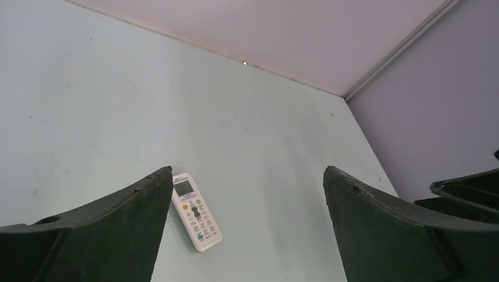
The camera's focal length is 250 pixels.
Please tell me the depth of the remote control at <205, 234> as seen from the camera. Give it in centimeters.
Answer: 40.2 centimeters.
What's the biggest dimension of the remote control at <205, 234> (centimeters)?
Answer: 12.9 centimeters.
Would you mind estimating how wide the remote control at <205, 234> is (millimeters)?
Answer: 47 millimeters.
